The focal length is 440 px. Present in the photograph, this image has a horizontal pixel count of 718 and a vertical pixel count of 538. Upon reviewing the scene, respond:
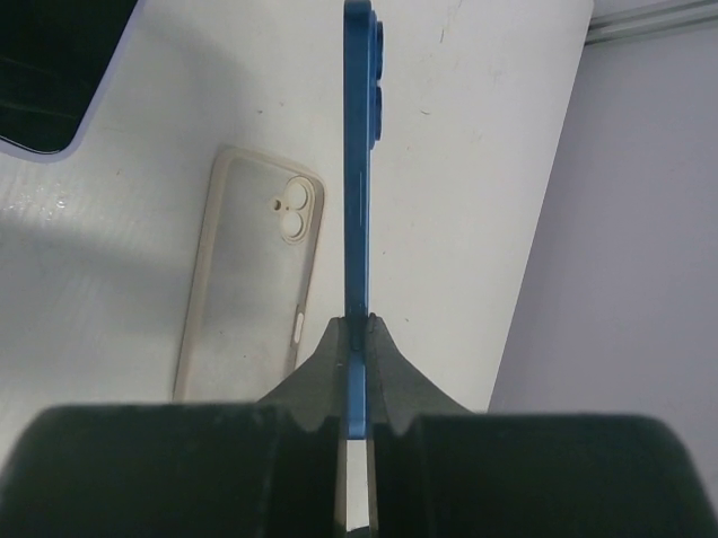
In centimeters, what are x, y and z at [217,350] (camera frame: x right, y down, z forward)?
(-8.0, 4.6, 24.8)

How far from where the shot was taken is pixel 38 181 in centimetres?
17.9

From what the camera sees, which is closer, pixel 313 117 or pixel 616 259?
pixel 313 117

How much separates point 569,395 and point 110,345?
508 millimetres

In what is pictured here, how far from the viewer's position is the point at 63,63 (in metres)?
0.171

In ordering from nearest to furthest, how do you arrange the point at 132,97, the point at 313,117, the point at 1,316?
1. the point at 1,316
2. the point at 132,97
3. the point at 313,117

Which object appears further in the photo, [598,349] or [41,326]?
[598,349]

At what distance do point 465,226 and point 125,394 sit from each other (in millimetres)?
328

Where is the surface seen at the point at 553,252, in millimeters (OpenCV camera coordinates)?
(264, -23, 594)

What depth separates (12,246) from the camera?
0.575ft

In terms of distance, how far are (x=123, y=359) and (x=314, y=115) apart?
0.178 m

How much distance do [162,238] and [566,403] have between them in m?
0.501

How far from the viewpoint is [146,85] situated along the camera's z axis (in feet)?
0.669

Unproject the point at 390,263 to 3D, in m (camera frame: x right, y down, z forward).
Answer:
(0.025, -0.004, 0.354)

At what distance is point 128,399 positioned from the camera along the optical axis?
0.215 meters

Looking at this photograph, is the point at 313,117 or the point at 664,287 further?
the point at 664,287

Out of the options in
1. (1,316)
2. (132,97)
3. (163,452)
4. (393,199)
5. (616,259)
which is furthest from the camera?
(616,259)

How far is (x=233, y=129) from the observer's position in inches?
9.42

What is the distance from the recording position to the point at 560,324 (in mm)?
561

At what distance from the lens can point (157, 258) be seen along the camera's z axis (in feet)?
0.716

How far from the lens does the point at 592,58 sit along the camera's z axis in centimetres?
64.8

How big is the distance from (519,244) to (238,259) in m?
0.390

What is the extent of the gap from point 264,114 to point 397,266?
16.5 cm
